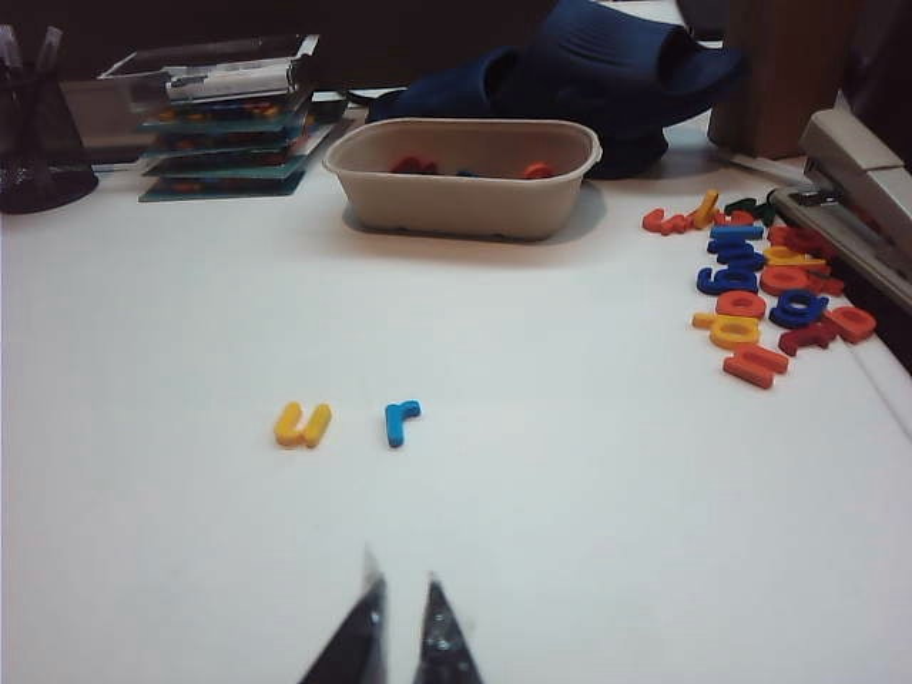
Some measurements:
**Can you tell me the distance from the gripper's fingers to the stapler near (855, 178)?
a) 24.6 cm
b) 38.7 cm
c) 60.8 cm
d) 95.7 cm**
b)

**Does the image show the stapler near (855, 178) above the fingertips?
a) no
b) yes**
b)

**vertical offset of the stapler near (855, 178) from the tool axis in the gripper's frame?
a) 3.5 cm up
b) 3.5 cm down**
b)

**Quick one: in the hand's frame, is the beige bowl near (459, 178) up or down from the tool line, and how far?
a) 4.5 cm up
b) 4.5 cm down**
b)

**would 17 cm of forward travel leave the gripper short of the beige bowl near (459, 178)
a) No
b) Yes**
b)

